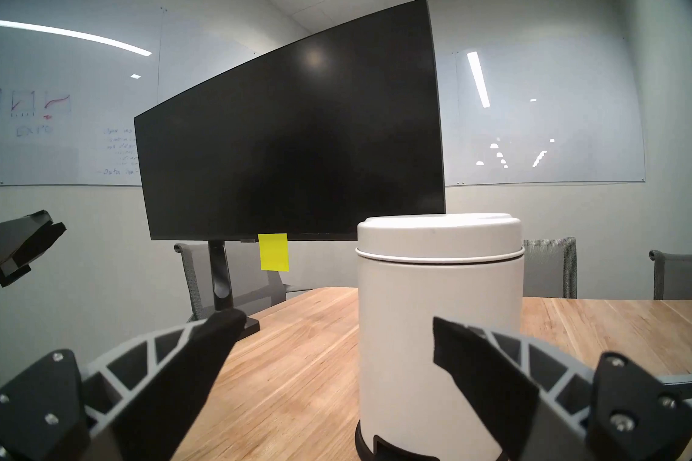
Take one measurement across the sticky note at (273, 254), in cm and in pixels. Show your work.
True size ≈ 7.5 cm
Opposite edges: (272, 233), (274, 270)
Size in pixels = sqrt((274 - 272)^2 + (270 - 233)^2) = 37 px
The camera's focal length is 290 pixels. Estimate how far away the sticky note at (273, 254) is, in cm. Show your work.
Distance = focal length * true size / size in pixels = 290 * 7.5 / 37 = 58.8 cm
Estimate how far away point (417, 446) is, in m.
0.253
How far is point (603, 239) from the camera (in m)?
2.046
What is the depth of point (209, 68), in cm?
208.4
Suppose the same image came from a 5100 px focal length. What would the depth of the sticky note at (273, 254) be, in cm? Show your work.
Distance = focal length * true size / size in pixels = 5100 * 7.5 / 37 = 1033.8 cm
